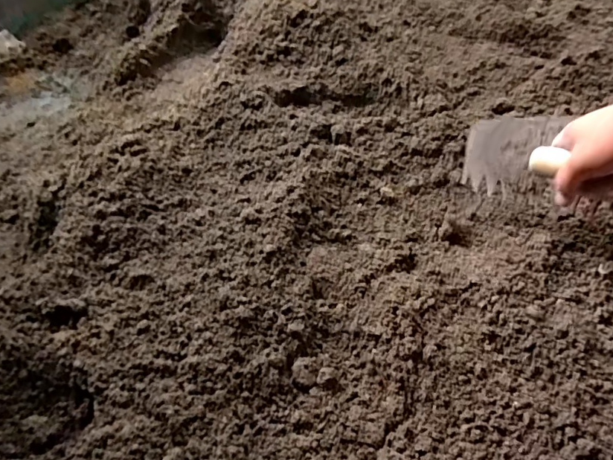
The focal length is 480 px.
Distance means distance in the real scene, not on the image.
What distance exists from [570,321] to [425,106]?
1.427 ft

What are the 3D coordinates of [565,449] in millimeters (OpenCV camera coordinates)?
(238, 201, 410)

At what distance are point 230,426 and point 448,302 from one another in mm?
275

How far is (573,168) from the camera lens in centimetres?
41.4

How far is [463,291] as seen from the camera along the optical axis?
0.544 metres

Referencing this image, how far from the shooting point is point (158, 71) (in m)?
1.093

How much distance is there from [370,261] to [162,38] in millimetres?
783

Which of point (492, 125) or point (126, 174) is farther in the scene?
point (126, 174)

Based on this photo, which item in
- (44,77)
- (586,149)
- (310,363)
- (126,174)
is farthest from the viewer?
(44,77)

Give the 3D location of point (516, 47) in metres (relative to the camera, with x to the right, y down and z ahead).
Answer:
(0.427, -0.370, 0.947)

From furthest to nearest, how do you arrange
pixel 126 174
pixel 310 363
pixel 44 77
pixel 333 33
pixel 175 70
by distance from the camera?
pixel 44 77 > pixel 175 70 > pixel 333 33 > pixel 126 174 > pixel 310 363

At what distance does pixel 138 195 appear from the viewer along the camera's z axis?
701 mm

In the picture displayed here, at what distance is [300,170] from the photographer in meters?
0.702

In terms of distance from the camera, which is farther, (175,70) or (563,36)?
(175,70)

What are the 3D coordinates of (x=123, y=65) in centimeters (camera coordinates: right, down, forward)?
(-38.5, -35.0, 106.9)

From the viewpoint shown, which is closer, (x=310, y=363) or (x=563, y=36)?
(x=310, y=363)

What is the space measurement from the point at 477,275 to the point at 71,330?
1.579 ft

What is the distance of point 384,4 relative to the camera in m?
1.067

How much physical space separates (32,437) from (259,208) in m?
0.360

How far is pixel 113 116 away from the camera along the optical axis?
3.269 feet

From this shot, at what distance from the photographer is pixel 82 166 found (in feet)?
2.391

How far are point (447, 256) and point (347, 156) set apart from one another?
0.224 m

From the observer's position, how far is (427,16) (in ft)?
3.321
